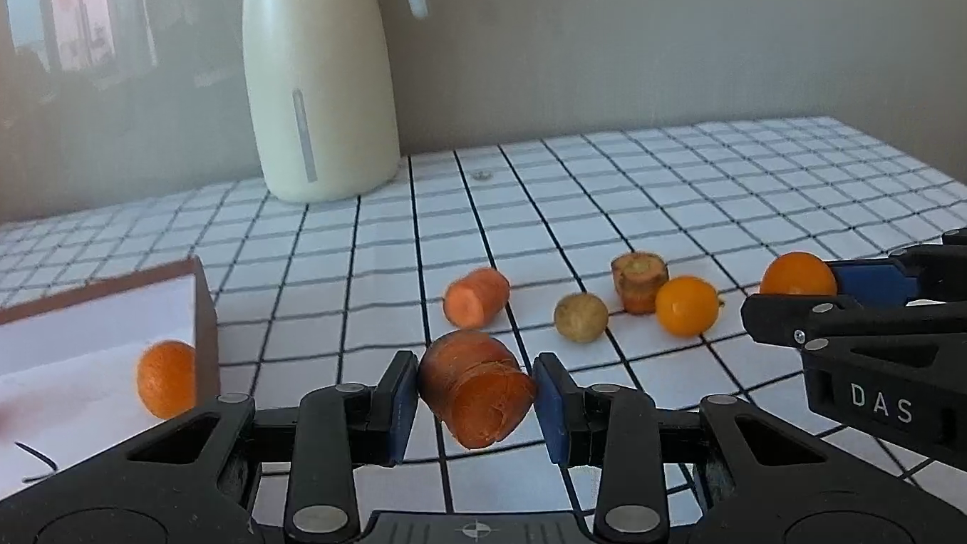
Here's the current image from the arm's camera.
Taking error as where the robot ended minus where it should be, in image x increasing rightward: if it should be at the small brownish round fruit at (x=579, y=317) but ended at the cream thermos jug, is the error positive or negative?
Options: positive | negative
negative

Going from the top of the image toward the bottom, which do you get to later: the cream thermos jug or the carrot chunk?
Options: the cream thermos jug | the carrot chunk
the carrot chunk

Suppose the picture is mirrored top-to-bottom. Is the carrot chunk then to the right or left of the carrot stub?
Options: right | left
left

Suppose the image were accidentally flipped top-to-bottom. On which side of centre would the carrot stub then be, left or right?
Options: right | left
right

If the frame were rotated by one half-turn, where would the cream thermos jug sit relative to the carrot chunk, left or right?
Options: left | right
right

